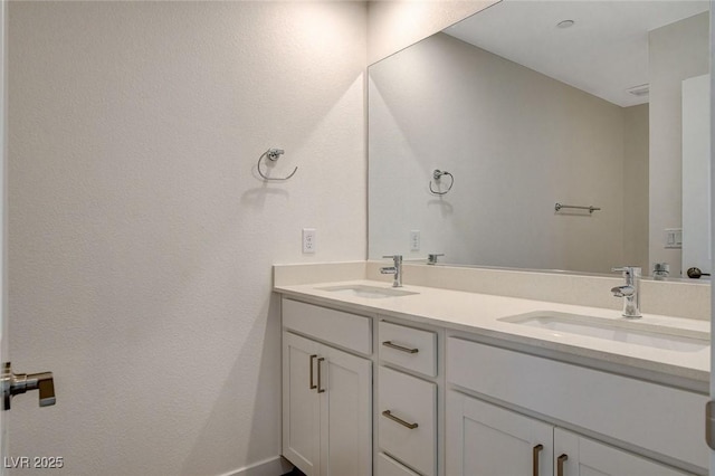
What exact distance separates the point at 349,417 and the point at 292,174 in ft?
3.40

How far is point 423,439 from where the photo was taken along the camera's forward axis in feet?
4.17

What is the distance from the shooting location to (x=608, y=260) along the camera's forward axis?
1.43 metres

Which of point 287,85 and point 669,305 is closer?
point 669,305

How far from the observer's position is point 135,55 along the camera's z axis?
1.64 meters

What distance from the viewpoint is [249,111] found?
6.23 ft

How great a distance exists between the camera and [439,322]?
48.0 inches

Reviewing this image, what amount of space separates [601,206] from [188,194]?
1.46 meters

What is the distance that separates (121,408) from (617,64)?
202 cm

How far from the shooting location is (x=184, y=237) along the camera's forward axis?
1744 mm

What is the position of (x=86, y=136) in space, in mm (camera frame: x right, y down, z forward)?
(-923, -344, 1549)

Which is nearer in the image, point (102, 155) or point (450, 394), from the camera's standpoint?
point (450, 394)

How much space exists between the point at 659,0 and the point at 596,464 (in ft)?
4.19

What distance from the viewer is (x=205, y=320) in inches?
70.6

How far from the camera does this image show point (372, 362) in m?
1.48

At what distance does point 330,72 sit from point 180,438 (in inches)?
66.7

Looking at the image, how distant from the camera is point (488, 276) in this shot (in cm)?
178

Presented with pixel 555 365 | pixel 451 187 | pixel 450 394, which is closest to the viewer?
pixel 555 365

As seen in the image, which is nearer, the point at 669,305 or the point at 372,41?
the point at 669,305

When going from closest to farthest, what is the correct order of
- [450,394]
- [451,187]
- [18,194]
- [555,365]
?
[555,365]
[450,394]
[18,194]
[451,187]

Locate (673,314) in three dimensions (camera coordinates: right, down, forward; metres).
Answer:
(0.90, 0.22, 1.29)

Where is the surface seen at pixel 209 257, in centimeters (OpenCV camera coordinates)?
(-59, 8, 180)

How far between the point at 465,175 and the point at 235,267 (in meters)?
1.04
